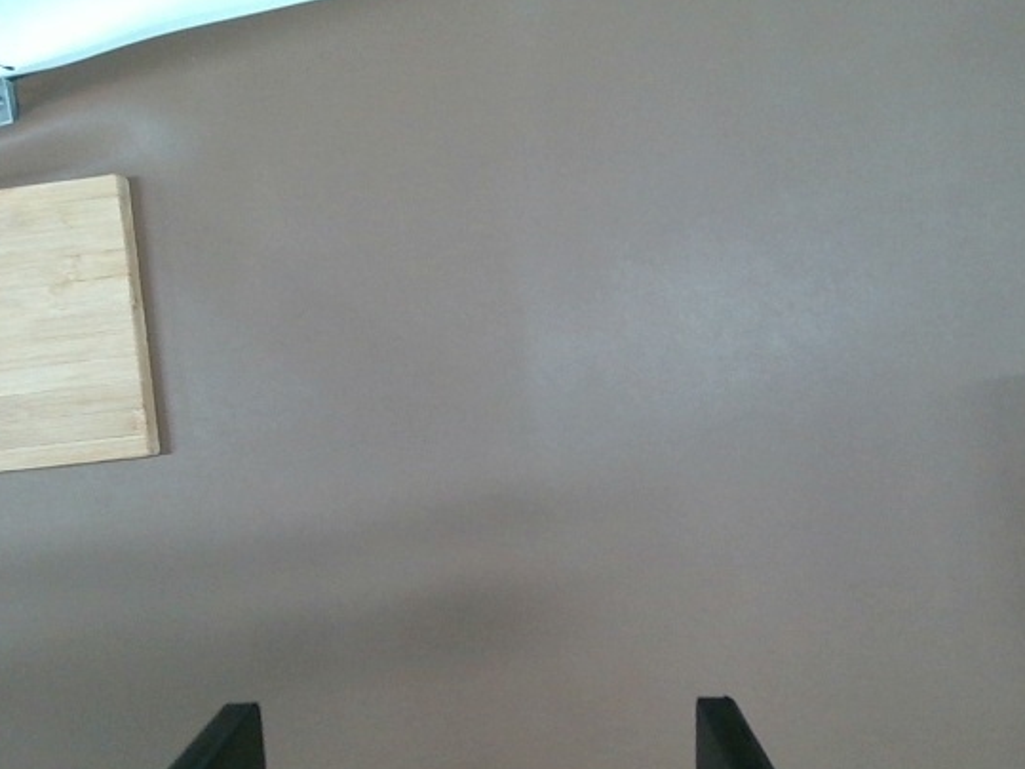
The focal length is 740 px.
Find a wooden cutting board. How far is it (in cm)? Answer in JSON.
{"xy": [46, 387], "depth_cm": 63.0}
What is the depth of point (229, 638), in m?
0.64
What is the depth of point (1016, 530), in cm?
57.2
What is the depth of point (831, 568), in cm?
58.8
